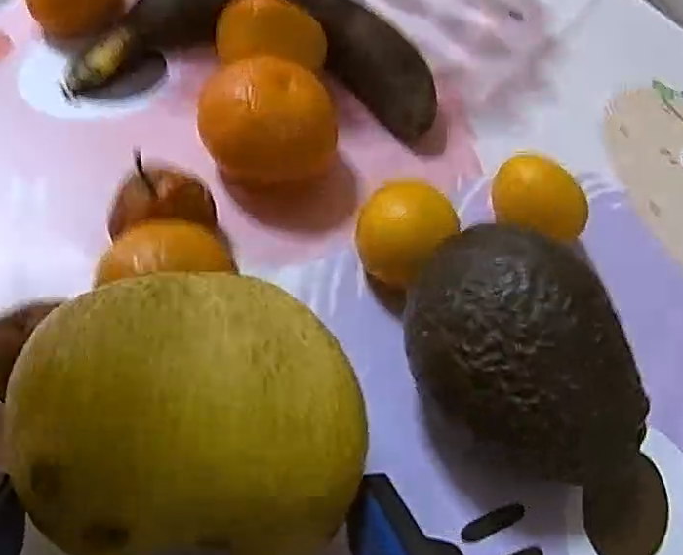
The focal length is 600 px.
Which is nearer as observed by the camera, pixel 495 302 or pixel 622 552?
pixel 495 302

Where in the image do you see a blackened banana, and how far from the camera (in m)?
(376, 60), 0.222 m

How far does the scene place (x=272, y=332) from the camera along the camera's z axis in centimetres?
10.3

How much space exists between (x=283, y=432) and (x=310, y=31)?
0.161m

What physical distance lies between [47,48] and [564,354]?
0.231 m

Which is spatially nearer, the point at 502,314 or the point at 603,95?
the point at 502,314

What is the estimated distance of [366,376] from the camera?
0.572ft

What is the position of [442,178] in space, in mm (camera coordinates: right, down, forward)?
(39, -37, 224)

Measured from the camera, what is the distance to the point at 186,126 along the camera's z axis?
0.695ft

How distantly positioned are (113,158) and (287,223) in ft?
0.218

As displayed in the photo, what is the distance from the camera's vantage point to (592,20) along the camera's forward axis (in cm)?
33.7

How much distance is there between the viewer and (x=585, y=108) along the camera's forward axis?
0.277m

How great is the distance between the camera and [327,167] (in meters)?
0.214

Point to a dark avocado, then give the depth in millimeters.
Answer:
(524,346), 134 millimeters

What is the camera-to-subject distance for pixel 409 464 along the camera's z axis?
0.534ft

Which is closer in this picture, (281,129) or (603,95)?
(281,129)

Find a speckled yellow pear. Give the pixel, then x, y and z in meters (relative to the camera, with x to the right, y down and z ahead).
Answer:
(184, 414), at (-0.024, 0.022, 0.090)

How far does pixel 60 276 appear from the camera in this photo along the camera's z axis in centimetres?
16.9

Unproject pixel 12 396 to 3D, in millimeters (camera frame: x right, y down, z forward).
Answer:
(-58, 21, 92)
